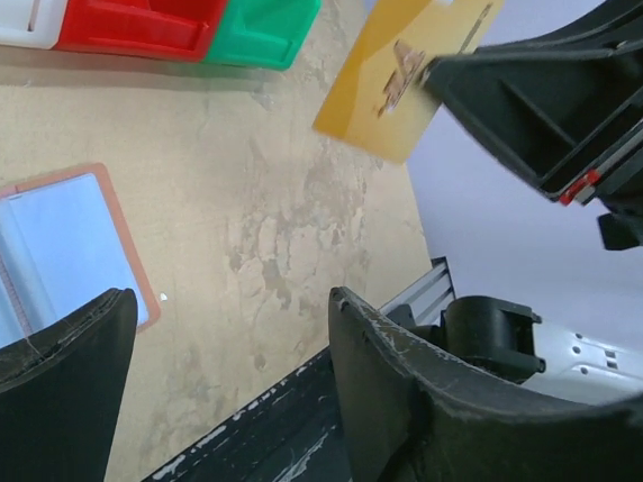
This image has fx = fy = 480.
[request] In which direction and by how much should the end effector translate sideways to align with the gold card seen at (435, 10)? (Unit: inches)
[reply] right: 3.3
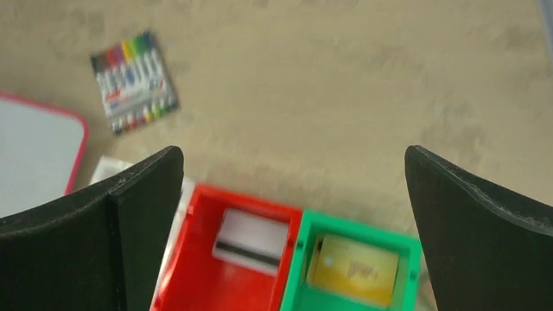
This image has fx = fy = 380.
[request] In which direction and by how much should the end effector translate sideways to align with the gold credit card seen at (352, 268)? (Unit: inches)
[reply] right: 2.6
